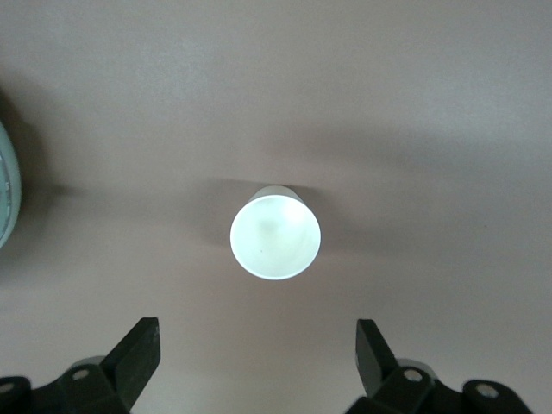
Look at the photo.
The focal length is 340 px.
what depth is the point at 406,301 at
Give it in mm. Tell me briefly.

Roughly 400 millimeters from the viewpoint.

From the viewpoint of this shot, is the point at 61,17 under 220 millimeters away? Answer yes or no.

no

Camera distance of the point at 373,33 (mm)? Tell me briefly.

312 millimeters or so.

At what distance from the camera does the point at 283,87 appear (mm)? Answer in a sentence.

It's about 326 millimeters away.

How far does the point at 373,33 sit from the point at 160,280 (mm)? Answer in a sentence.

I get 344 millimeters.

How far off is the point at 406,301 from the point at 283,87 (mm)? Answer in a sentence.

The distance is about 283 millimeters.

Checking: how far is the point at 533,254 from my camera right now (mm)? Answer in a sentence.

Its depth is about 383 millimeters.

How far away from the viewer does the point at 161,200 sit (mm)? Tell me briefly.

Depth: 359 millimeters.

